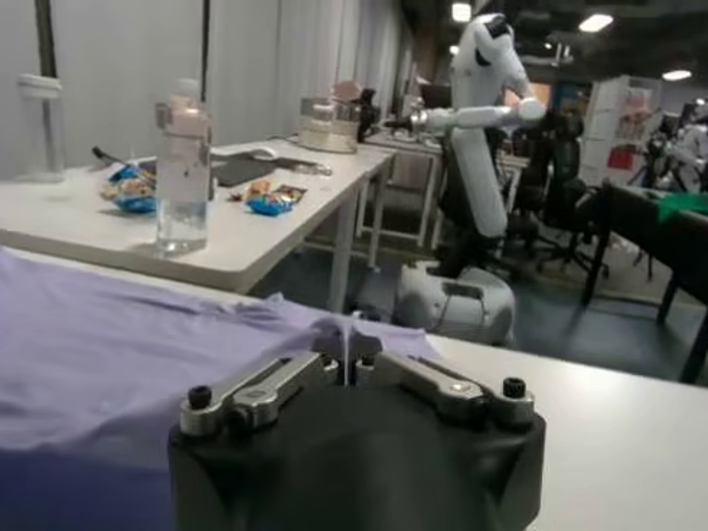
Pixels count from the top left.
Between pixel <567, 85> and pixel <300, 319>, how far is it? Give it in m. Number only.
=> 6.68
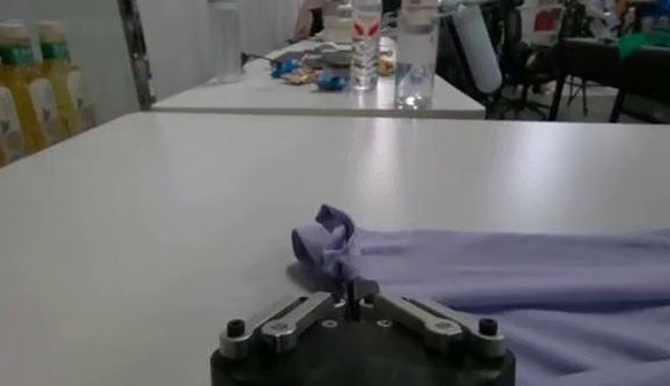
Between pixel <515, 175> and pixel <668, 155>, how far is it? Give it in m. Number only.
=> 0.22
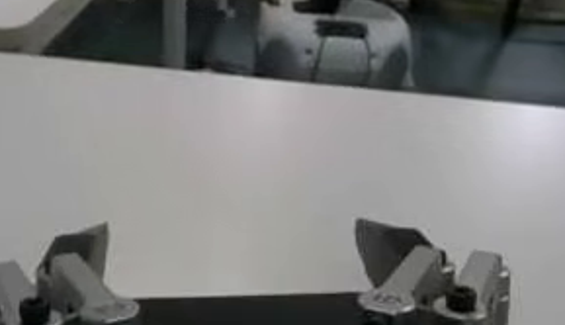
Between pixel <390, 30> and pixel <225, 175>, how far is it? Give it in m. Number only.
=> 1.93
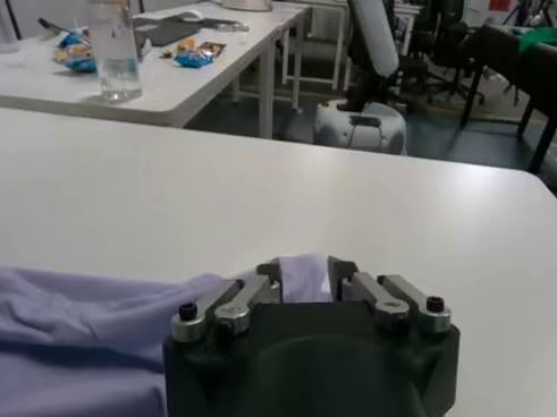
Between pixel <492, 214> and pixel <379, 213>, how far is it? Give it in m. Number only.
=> 0.15
